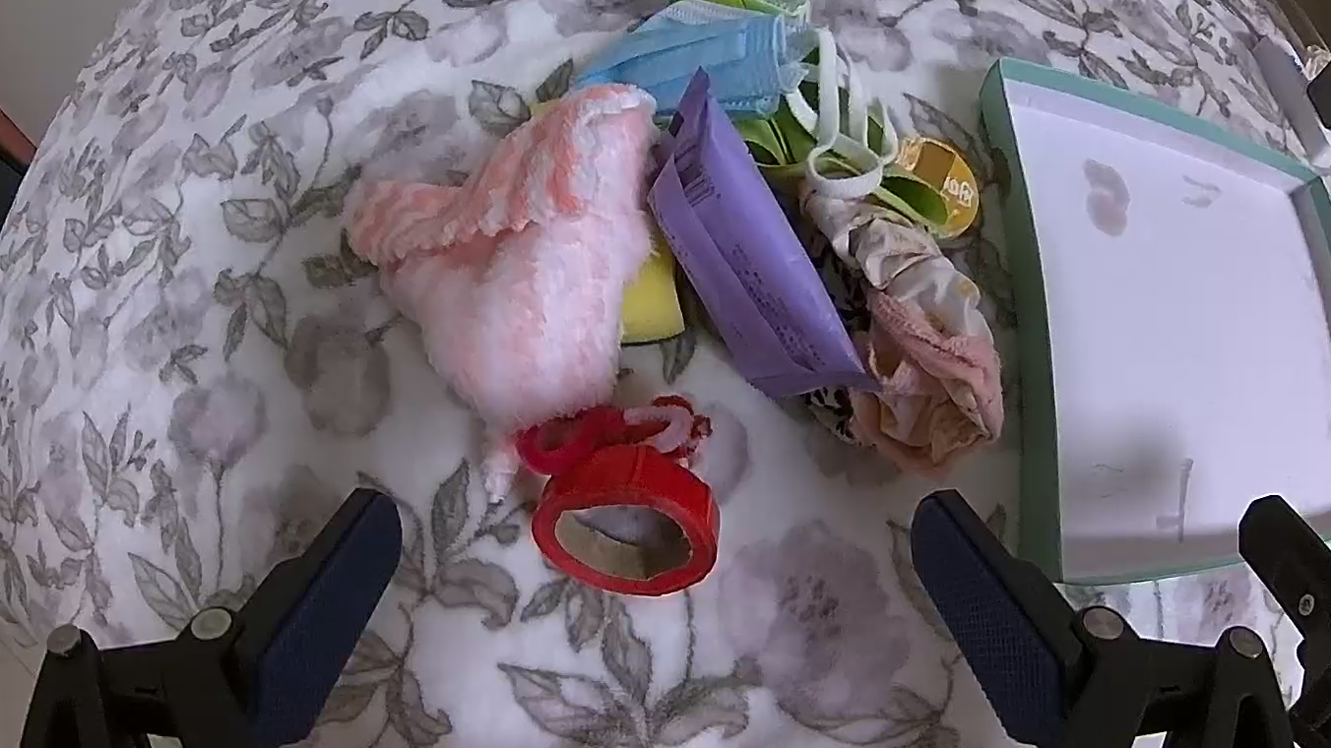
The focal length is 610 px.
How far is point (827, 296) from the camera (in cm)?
16.7
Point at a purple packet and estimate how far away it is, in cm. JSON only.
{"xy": [739, 252], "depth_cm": 17.0}
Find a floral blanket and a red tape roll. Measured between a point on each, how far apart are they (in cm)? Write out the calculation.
Floral blanket: at (187, 367), depth ≈ 24.1 cm
Red tape roll: at (618, 473), depth ≈ 17.4 cm
Offset in the image plane ≈ 22.7 cm
Depth offset = 24.1 - 17.4 = 6.7 cm
Straight-line distance = sqrt(offset in the image plane^2 + depth offset^2) = sqrt(22.7^2 + 6.7^2) = 23.7 cm
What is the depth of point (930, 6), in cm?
28.9
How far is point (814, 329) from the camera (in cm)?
16.7
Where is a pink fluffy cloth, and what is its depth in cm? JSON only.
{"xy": [515, 265], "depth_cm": 17.1}
